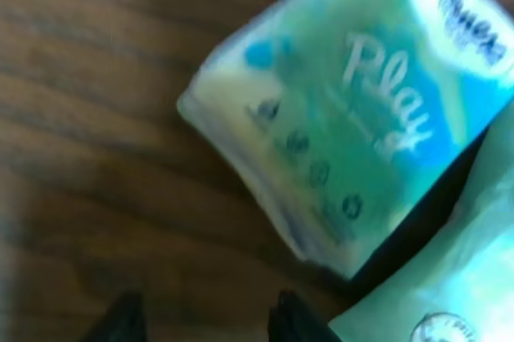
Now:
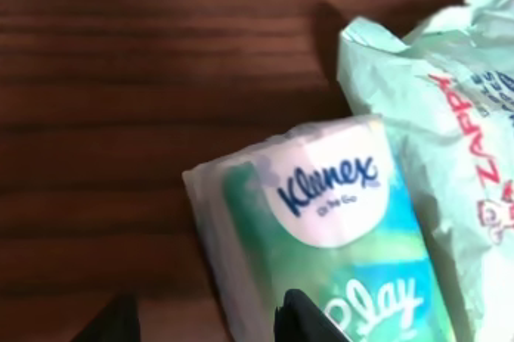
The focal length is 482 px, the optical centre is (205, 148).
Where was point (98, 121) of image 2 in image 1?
hidden
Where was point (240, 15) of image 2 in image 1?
hidden
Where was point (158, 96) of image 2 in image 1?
hidden
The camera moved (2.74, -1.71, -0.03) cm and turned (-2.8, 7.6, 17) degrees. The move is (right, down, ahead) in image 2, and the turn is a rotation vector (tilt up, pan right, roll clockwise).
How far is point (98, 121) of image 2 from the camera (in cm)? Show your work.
Match in image 1: hidden, so can't triangulate
Depth by eye ~ 12.8 cm
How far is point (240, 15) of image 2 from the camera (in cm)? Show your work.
Match in image 1: hidden, so can't triangulate
Depth by eye ~ 14.5 cm
